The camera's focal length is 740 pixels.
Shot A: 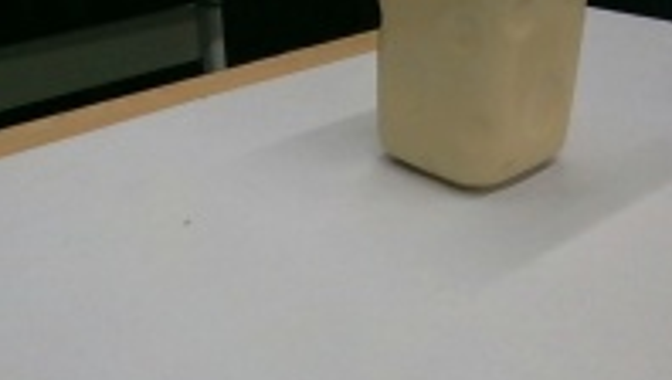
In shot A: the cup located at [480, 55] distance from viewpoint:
0.346 m
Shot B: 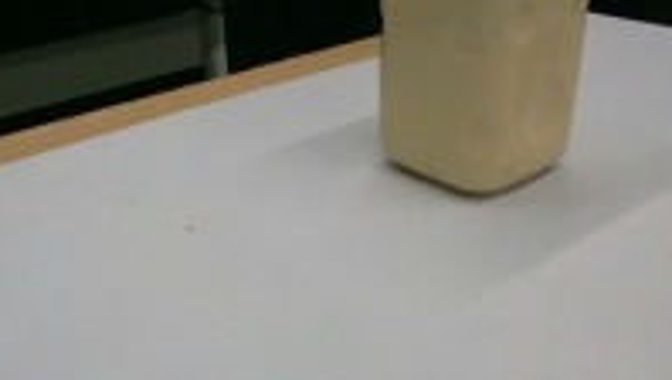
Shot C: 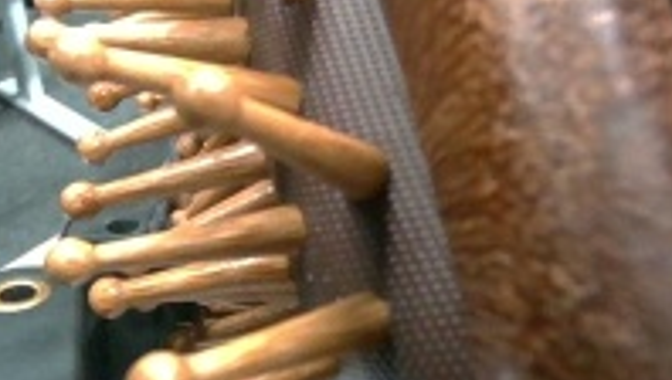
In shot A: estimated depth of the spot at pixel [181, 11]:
1.944 m
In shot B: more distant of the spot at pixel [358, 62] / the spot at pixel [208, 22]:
The spot at pixel [208, 22]
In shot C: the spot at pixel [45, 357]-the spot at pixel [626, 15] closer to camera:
The spot at pixel [626, 15]
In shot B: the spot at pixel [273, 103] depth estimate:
0.525 m
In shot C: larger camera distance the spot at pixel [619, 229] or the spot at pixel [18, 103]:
The spot at pixel [18, 103]
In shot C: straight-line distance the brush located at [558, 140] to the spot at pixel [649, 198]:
0.007 m
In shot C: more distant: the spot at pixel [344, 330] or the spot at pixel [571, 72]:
The spot at pixel [344, 330]
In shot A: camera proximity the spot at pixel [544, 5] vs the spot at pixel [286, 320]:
The spot at pixel [286, 320]
